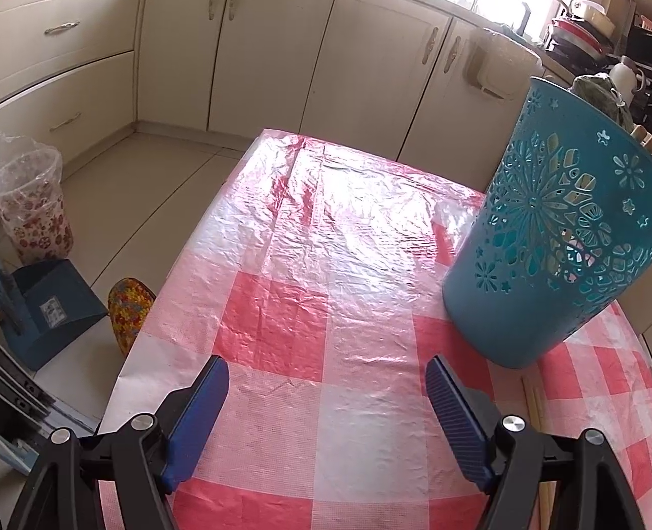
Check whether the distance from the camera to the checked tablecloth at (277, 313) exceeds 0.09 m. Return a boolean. True
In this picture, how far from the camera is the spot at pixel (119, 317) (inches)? Maybe 17.7 in.
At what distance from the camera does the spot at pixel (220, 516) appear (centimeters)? Maybe 8.5 cm.
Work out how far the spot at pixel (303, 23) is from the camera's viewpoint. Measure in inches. 31.1 in.
